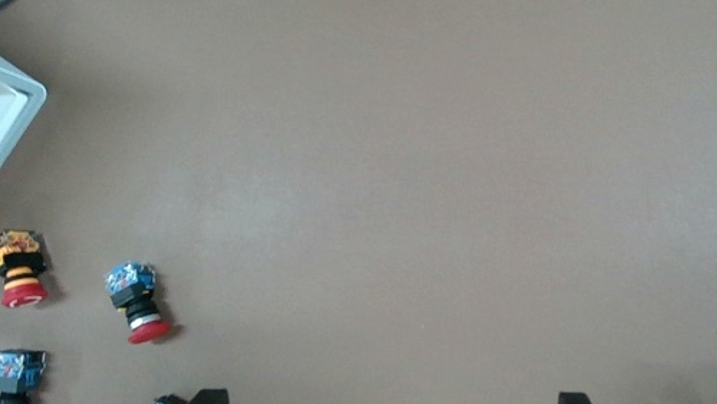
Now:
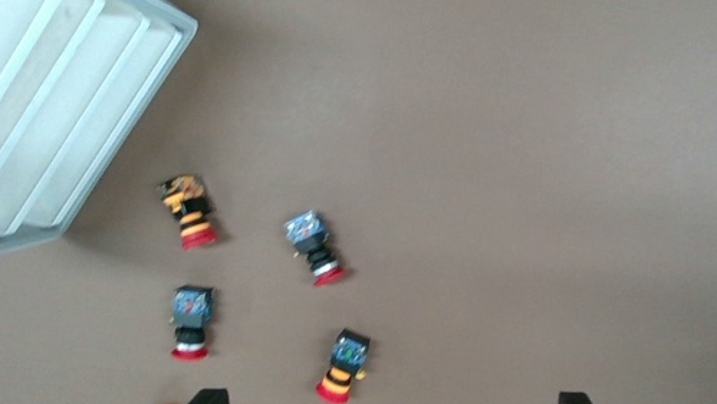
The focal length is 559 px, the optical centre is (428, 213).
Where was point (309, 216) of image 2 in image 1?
[128, 266]
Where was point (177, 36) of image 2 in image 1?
[21, 99]
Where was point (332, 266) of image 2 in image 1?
[146, 321]
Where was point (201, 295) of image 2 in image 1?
[22, 357]
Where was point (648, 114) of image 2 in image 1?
[487, 137]
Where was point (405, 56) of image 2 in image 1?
[234, 101]
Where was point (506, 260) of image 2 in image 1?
[342, 310]
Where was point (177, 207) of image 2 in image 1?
[0, 262]
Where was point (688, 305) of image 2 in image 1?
[561, 358]
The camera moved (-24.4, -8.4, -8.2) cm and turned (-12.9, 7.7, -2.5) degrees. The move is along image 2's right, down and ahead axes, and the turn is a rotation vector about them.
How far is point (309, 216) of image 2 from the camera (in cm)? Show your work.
Same point in image 1: (128, 266)
Lens distortion: small
Without the rotation = (128, 266) rotated by (12.9, -7.7, 2.5) degrees = (21, 122)
Parallax in x = 21 - 309 = -288 px
Pixels from centre = 21 - 428 = -407 px
Depth = (focal length * move right - pixels from centre * move ahead) / parallax = (559 * (-24.4) - (-407) * (-8.2)) / (-288) = (-13639.6 - 3337.4) / (-288) = -16977 / (-288) = 58.9 cm
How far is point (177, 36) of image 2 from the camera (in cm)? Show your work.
Same point in image 1: (21, 99)
Lens distortion: small
Without the rotation = (21, 99) rotated by (12.9, -7.7, 2.5) degrees = (-142, -90)
Parallax in x = -142 - 177 = -319 px
Pixels from centre = -142 - 428 = -570 px
Depth = (focal length * move right - pixels from centre * move ahead) / parallax = (559 * (-24.4) - (-570) * (-8.2)) / (-319) = (-13639.6 - 4674) / (-319) = -18313.6 / (-319) = 57.4 cm
